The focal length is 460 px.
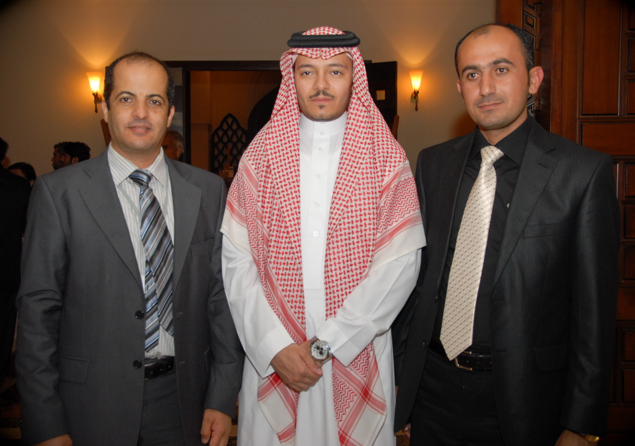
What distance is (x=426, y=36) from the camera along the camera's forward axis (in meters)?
5.40

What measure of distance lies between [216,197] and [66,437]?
867mm

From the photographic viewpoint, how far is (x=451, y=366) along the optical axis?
1.50m

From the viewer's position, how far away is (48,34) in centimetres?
550

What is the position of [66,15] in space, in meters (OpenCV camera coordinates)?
(-2.98, -2.47, 5.48)

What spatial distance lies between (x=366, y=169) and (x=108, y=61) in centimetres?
503

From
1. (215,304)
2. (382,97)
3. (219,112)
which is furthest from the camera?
(219,112)

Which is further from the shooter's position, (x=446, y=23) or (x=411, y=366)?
(x=446, y=23)

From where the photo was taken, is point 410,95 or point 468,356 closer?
point 468,356

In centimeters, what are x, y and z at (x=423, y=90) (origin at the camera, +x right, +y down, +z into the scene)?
(127, -158, 550)

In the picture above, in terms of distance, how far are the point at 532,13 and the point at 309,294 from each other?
2058mm

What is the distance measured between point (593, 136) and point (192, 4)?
4698 millimetres

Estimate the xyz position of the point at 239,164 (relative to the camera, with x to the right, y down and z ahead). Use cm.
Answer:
(-29, -22, 171)

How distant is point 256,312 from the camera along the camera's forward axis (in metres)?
1.51

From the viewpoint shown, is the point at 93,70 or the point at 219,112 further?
the point at 219,112

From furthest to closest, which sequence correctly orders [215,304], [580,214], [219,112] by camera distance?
[219,112] > [215,304] > [580,214]

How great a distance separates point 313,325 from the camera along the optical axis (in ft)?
5.26

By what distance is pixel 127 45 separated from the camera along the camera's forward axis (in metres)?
5.48

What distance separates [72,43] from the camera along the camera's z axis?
217 inches

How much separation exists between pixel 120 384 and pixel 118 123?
82cm

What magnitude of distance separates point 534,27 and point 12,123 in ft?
18.8

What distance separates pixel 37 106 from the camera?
5570 millimetres

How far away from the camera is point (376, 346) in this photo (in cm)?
160
